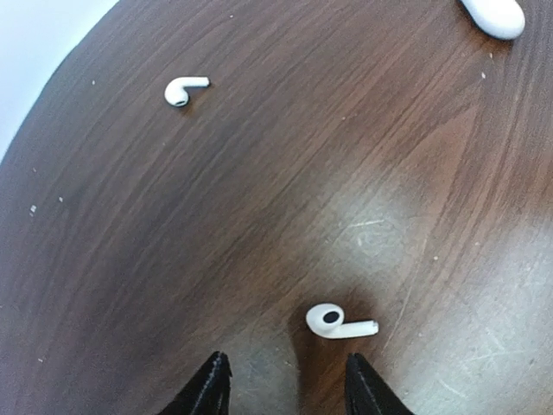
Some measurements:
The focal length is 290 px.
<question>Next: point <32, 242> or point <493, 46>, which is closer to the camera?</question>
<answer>That would be point <493, 46>.</answer>
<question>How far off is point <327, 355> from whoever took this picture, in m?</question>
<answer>0.125 m from the camera.</answer>
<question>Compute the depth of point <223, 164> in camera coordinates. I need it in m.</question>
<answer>Around 0.162 m.</answer>
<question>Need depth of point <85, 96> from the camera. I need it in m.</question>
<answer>I'd estimate 0.227 m.</answer>
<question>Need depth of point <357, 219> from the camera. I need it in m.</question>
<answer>0.136 m from the camera.</answer>
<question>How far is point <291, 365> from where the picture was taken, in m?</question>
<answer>0.127 m or so.</answer>
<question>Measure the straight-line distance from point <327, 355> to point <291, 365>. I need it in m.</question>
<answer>About 0.018 m, straight-line.</answer>
